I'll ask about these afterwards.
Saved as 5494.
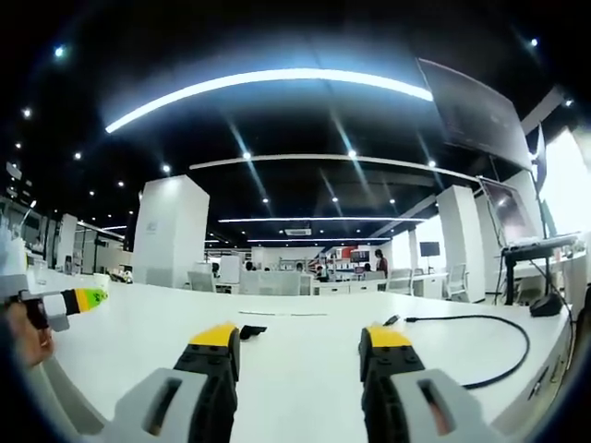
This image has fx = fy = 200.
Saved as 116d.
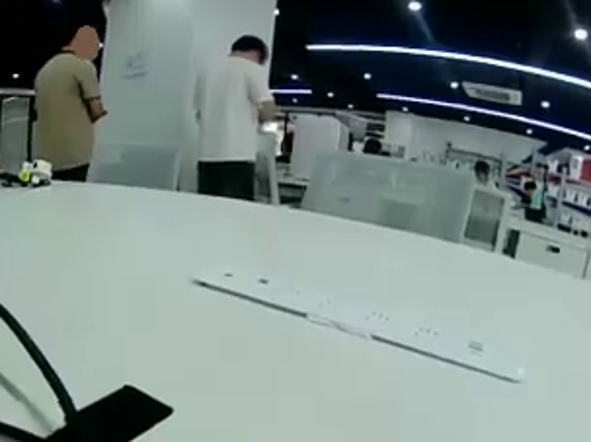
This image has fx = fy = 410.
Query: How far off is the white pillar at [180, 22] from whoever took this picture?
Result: 2.7m.
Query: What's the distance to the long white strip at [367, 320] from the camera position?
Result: 0.3m.
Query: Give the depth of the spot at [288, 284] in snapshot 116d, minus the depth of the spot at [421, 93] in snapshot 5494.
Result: -0.9m.
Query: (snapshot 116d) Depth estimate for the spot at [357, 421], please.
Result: 0.2m.
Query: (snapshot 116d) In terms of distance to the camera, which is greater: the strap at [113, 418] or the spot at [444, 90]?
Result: The spot at [444, 90].
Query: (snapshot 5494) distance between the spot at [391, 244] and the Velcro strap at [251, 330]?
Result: 6.1m.
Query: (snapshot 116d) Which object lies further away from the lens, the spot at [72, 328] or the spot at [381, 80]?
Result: The spot at [381, 80].
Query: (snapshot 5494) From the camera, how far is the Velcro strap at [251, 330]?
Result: 0.3m.
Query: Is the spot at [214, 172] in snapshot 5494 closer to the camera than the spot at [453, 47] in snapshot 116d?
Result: Yes.
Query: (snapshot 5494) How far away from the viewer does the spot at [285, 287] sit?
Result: 1.3m.
